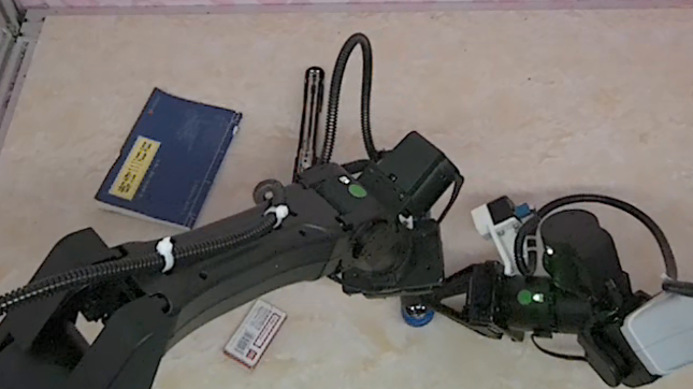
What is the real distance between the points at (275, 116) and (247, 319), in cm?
29.5
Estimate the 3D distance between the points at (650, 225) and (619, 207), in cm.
4.6
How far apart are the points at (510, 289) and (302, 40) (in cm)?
51.2
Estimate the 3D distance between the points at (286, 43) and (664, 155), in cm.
55.0
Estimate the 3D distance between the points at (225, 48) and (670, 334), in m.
0.739
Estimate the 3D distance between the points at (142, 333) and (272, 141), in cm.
62.0
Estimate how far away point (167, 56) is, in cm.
119.3
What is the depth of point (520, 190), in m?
1.025
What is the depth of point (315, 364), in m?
0.886
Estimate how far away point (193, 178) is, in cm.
102.7
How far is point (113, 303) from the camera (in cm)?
50.4
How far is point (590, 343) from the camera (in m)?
0.746
